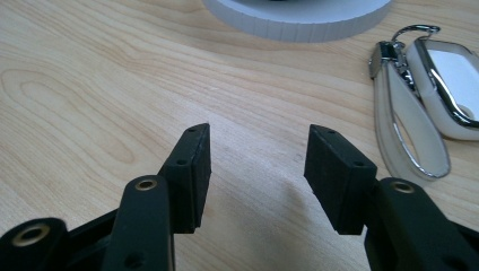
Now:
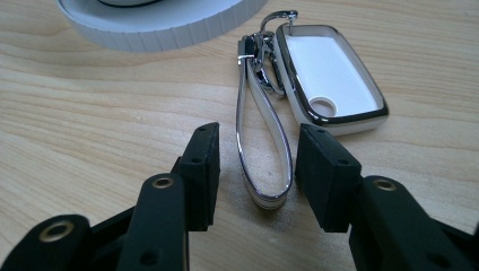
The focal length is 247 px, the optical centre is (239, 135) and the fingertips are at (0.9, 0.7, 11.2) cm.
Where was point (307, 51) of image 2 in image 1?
[441, 63]
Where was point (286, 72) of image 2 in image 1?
[427, 77]
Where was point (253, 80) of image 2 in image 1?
[398, 80]
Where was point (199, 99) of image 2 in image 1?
[334, 89]
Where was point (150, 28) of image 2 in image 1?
[295, 21]
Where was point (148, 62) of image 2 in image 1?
[282, 50]
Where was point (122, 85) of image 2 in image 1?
[261, 65]
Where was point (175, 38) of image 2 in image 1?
[311, 34]
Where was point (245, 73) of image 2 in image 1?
[387, 73]
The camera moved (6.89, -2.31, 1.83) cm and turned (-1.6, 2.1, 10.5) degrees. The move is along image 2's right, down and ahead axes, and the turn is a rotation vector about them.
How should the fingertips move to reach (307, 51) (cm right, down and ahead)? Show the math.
Match in image 1: (441, 63)
Lens distortion: small
Without the rotation = (441, 63) rotated by (1.6, -2.1, -10.5) degrees = (412, 23)
Shift in x = 412 - 307 = 105 px
Pixels from centre = 412 - 239 = 173 px
Depth = (focal length * move right - pixels from centre * move ahead) / shift = (247 * 6.89 - 173 * 1.83) / 105 = (1701.83 - 316.59) / 105 = 1385.24 / 105 = 13.2 cm
Right of the camera = (x - centre x) * depth / focal length = (307 - 239) * 13.2 / 247 = 3.6 cm
Down from the camera = (y - centre y) * depth / focal length = (51 - 135) * 13.2 / 247 = -4.5 cm
From the fingertips = (right, down, depth) - fingertips = (3.6, -4.5, 13.2) - (0.9, 0.7, 11.2) = (2.7, -5.2, 2.0) cm
Would the fingertips close on that exact spot? no
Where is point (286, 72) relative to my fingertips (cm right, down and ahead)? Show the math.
Match in image 1: (427, 77)
Lens distortion: small
Without the rotation = (427, 77) rotated by (1.6, -2.1, -10.5) degrees = (401, 39)
Shift in x = 401 - 286 = 115 px
Pixels from centre = 401 - 239 = 162 px
Depth = (focal length * move right - pixels from centre * move ahead) / shift = (247 * 6.89 - 162 * 1.83) / 115 = (1701.83 - 296.46) / 115 = 1405.37 / 115 = 12.2 cm
Right of the camera = (x - centre x) * depth / focal length = (286 - 239) * 12.2 / 247 = 2.3 cm
Down from the camera = (y - centre y) * depth / focal length = (72 - 135) * 12.2 / 247 = -3.1 cm
From the fingertips = (right, down, depth) - fingertips = (2.3, -3.1, 12.2) - (0.9, 0.7, 11.2) = (1.4, -3.8, 1.0) cm
Would the fingertips close on that exact spot? no
